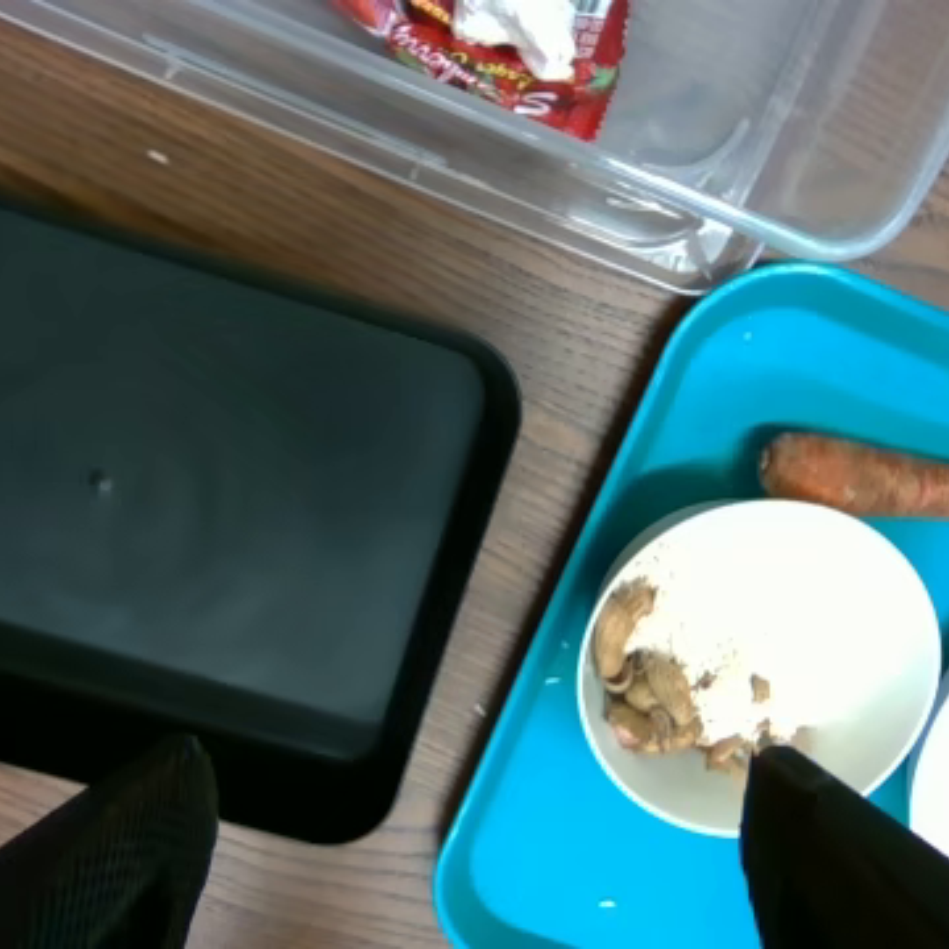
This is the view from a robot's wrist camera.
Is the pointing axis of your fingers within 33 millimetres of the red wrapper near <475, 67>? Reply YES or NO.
NO
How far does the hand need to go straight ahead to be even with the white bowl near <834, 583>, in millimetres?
179
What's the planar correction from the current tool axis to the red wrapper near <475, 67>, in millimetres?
2 to the left; 70 up
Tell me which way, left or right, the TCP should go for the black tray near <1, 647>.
left
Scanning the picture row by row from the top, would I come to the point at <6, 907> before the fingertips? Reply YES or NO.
NO
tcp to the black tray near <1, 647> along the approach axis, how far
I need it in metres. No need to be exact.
0.19
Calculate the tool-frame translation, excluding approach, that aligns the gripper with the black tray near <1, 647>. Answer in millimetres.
182 to the left; 128 down
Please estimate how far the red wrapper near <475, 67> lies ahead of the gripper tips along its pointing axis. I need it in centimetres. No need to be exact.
21
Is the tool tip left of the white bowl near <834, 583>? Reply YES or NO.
YES
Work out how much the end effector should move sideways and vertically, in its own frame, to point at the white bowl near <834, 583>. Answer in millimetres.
122 to the right; 91 down
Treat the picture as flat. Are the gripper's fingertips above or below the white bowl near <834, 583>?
below
